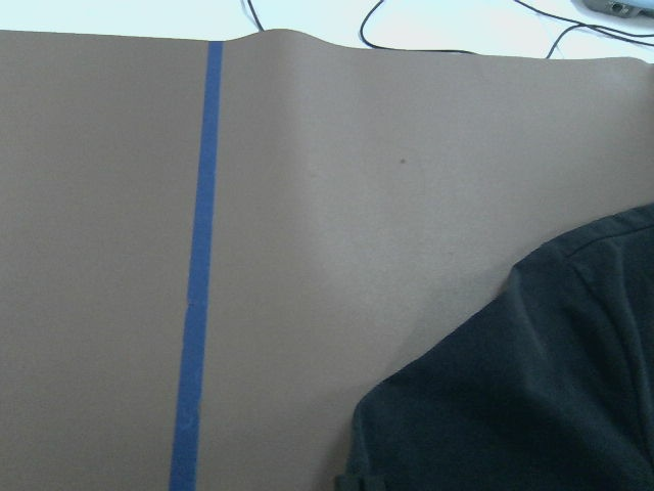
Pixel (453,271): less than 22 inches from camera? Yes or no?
Yes.

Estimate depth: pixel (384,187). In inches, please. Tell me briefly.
Pixel (384,187) lies at roughly 11.3 inches from the camera.

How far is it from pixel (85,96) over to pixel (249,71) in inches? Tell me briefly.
Pixel (249,71) lies at a distance from pixel (85,96) of about 4.2 inches.

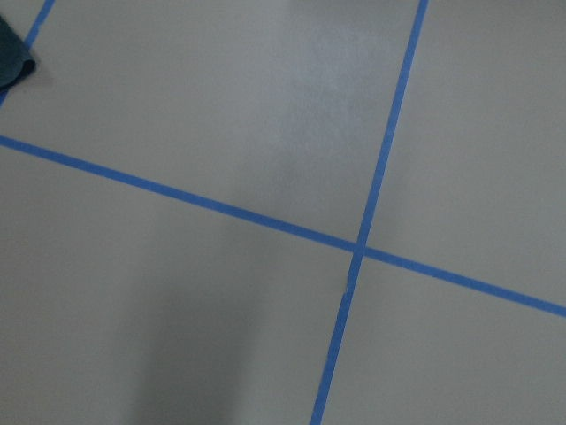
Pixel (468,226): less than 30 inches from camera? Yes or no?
Yes.

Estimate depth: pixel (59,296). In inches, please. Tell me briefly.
Pixel (59,296) lies at roughly 15.1 inches from the camera.

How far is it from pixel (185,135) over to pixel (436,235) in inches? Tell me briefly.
Pixel (436,235) lies at a distance from pixel (185,135) of about 10.9 inches.

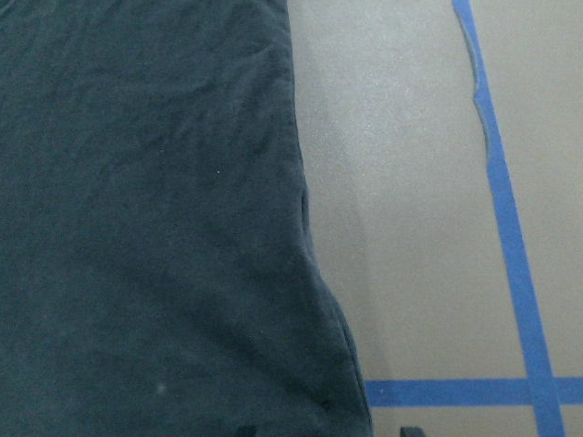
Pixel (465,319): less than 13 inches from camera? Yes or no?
Yes.

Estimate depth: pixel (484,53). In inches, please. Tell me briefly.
Pixel (484,53) lies at roughly 9.1 inches from the camera.

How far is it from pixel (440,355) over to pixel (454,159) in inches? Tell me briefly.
Pixel (454,159) lies at a distance from pixel (440,355) of about 3.6 inches.

